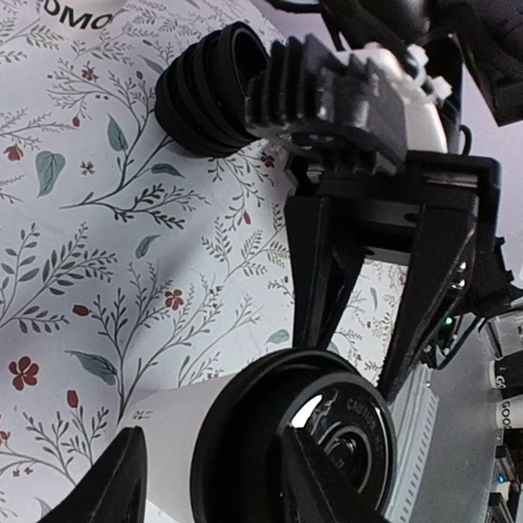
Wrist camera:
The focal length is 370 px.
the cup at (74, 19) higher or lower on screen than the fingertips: Higher.
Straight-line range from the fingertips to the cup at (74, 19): 0.290 m.
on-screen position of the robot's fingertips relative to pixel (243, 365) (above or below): Below.
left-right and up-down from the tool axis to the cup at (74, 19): Left by 0.107 m, up by 0.151 m.
